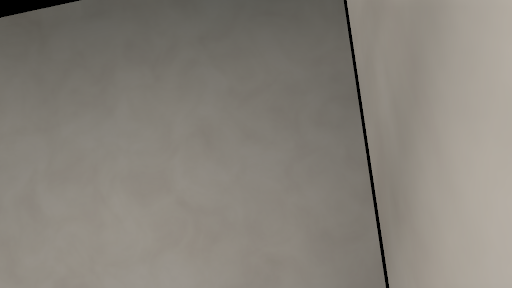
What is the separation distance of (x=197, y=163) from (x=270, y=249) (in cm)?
79.2

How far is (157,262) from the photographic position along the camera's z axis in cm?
258.8

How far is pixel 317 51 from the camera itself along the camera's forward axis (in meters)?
2.56

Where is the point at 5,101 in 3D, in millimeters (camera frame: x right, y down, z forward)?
(-2066, -351, 2992)

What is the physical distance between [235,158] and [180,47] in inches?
37.72

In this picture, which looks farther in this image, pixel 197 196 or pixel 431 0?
pixel 197 196

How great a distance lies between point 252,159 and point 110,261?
128.7cm

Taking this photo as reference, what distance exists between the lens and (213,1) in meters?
2.75

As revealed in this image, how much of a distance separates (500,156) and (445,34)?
107 mm

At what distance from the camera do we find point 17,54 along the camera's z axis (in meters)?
3.03

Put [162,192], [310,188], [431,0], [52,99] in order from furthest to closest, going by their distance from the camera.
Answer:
[52,99] → [162,192] → [310,188] → [431,0]

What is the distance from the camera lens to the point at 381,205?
69.3 centimetres

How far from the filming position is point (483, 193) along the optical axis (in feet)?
0.79

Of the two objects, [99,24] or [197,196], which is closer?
[197,196]

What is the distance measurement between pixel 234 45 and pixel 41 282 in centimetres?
229.6

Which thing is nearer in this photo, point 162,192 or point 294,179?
point 294,179

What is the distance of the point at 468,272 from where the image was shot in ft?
0.94

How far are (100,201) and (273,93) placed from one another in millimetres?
1523

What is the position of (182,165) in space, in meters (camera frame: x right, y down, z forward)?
(-0.535, 0.157, 2.641)

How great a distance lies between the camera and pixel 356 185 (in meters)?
2.40

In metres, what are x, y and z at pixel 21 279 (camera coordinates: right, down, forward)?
(-1.790, 1.034, 2.769)

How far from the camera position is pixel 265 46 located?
2.63 m

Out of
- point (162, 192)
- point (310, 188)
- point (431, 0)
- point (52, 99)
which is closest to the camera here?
point (431, 0)
